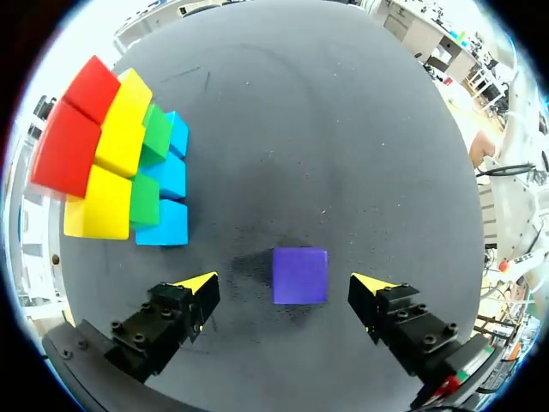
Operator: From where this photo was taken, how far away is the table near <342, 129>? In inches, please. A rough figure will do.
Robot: 5 inches
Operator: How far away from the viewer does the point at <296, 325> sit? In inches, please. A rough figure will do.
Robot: 4 inches
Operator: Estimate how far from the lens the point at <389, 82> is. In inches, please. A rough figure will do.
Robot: 6 inches
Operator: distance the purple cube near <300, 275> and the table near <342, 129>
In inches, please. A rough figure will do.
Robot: 5 inches
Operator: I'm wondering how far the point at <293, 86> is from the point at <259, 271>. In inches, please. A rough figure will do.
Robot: 7 inches
